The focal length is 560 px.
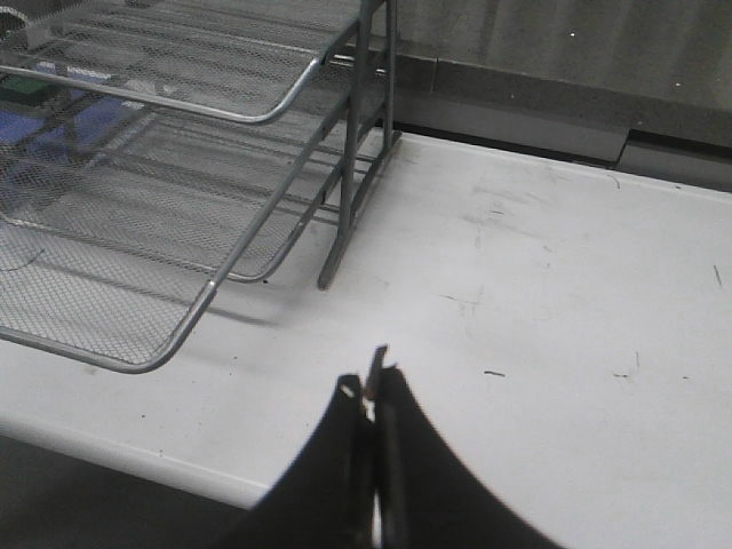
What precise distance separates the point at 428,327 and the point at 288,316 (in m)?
0.113

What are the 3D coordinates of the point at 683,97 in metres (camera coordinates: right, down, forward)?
(0.339, -0.173, 0.601)

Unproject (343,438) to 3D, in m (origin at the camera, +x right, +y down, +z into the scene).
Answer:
(-0.003, 0.027, 0.086)

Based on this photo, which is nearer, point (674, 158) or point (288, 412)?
point (288, 412)

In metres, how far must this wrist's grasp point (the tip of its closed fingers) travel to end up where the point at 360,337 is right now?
0.324

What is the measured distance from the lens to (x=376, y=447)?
0.093m

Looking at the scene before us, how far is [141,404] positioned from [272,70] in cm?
25.5

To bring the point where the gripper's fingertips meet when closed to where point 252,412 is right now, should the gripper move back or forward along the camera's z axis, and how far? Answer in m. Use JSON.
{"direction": "forward", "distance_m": 0.264}

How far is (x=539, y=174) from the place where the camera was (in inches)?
25.44

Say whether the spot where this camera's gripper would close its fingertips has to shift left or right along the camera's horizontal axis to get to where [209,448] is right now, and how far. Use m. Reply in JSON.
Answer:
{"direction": "left", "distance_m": 0.100}

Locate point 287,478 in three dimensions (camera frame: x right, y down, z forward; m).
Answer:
(-0.010, 0.029, 0.076)

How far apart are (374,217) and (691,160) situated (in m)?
0.371

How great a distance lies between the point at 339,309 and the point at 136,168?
0.277m

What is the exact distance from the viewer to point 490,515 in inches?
2.62

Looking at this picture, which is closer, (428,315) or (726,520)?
(726,520)

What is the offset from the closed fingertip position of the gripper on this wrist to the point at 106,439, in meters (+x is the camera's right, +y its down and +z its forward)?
(-0.164, 0.080, 0.241)

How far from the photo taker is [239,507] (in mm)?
345

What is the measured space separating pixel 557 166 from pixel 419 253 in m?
0.246

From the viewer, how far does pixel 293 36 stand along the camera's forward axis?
0.483 meters

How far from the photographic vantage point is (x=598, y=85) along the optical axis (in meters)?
0.607

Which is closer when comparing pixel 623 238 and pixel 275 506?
pixel 275 506

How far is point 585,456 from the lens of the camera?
0.374 metres

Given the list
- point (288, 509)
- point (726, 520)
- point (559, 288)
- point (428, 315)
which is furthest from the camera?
point (559, 288)

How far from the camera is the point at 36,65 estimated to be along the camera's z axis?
0.408 metres

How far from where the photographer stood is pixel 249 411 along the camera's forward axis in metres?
0.381

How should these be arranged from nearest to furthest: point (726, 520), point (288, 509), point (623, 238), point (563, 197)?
1. point (288, 509)
2. point (726, 520)
3. point (623, 238)
4. point (563, 197)

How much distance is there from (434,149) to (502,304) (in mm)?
259
